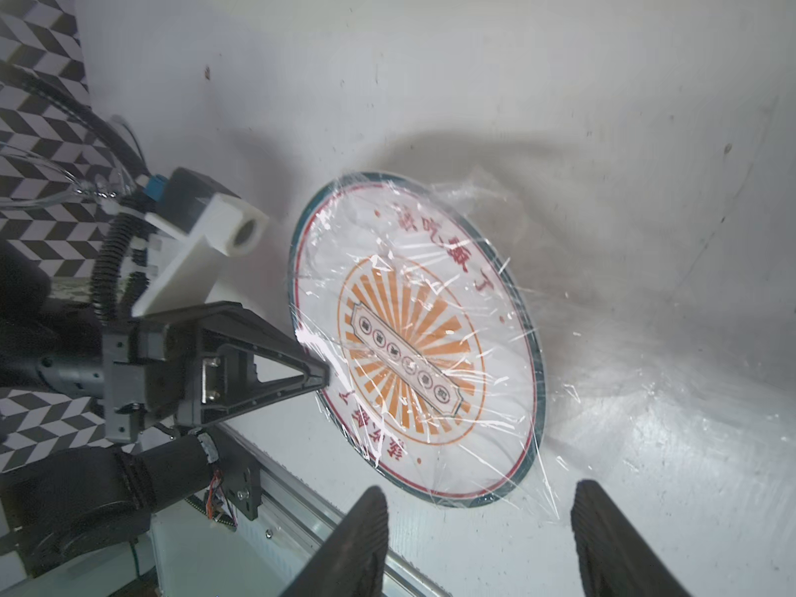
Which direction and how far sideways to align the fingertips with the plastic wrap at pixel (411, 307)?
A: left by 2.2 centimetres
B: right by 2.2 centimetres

A

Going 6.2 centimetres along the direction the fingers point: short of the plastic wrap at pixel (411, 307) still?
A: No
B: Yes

B

